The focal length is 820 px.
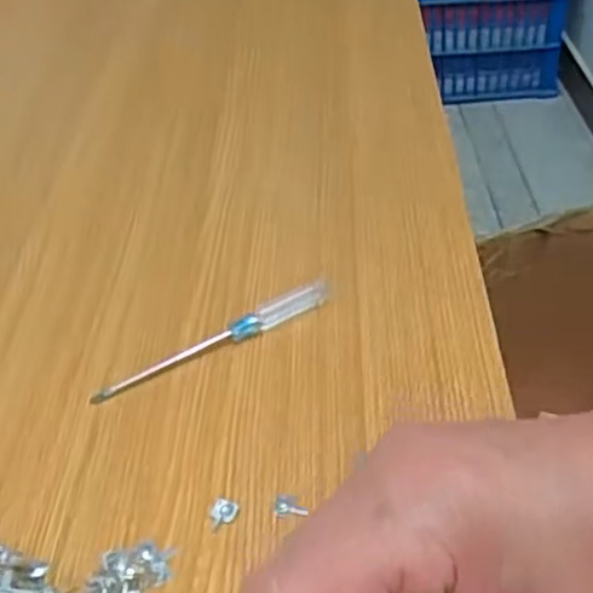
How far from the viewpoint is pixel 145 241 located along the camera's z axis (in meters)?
0.48

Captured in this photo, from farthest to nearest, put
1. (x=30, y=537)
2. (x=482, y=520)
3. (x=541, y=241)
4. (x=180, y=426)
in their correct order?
1. (x=541, y=241)
2. (x=180, y=426)
3. (x=30, y=537)
4. (x=482, y=520)

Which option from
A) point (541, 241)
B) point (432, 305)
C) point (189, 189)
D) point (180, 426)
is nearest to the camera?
point (180, 426)

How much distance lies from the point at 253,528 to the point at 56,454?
3.93 inches

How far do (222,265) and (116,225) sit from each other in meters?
0.07

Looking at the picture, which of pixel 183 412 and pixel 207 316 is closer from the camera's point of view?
pixel 183 412

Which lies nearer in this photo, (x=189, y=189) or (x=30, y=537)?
(x=30, y=537)

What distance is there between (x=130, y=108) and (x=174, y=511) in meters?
0.55

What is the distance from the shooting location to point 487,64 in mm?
2032

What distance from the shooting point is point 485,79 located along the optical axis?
2061 millimetres

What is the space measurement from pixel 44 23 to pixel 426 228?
532 millimetres

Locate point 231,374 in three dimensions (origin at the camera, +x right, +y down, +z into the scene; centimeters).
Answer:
(-2.9, 3.7, 38.8)

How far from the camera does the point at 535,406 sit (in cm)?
109.7

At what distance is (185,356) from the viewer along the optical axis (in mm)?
398

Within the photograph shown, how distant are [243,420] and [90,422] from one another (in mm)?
69

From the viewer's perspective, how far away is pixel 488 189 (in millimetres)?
1849

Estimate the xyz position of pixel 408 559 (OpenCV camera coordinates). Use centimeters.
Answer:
(2.5, 5.8, 17.6)

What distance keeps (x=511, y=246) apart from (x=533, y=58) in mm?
1197

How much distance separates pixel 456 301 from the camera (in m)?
0.41

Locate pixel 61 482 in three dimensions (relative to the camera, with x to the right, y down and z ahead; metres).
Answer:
(-0.097, 0.078, 0.352)

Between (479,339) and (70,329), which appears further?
(70,329)

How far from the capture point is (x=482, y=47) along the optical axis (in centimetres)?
200.1

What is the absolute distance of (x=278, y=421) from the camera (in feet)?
1.19
